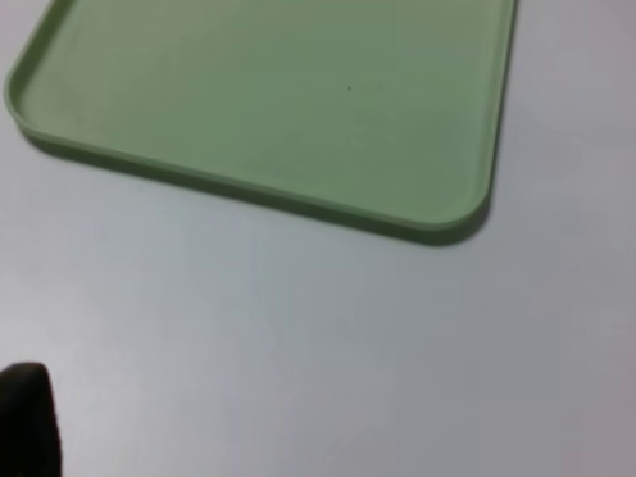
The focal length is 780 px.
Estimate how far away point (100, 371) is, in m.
0.35
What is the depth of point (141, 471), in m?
0.33
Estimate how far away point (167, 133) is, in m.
0.42
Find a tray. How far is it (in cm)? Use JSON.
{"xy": [468, 209], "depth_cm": 40.5}
